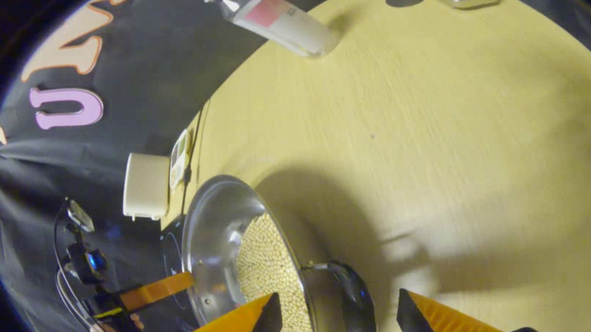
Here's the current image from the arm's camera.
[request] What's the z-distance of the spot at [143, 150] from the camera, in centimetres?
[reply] The camera is 71.9 cm from the spot at [143, 150].
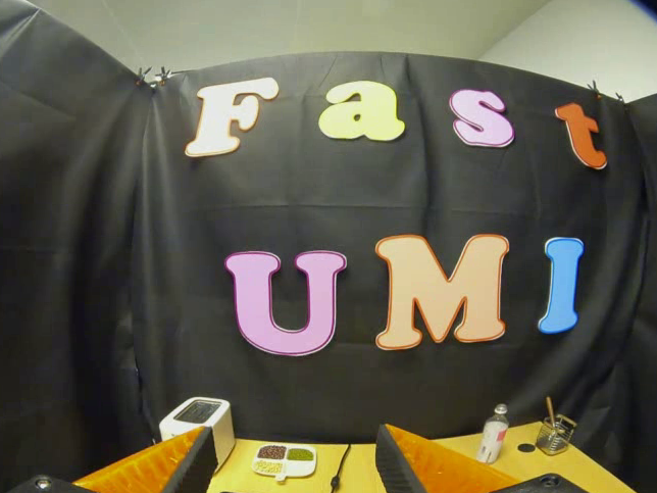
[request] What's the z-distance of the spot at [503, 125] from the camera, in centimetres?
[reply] The camera is 81.6 cm from the spot at [503, 125].
